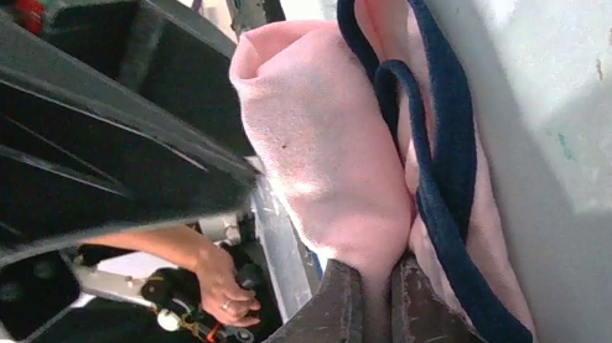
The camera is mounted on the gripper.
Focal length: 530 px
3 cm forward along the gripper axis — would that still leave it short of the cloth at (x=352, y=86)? No
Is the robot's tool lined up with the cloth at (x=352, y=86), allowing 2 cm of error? No
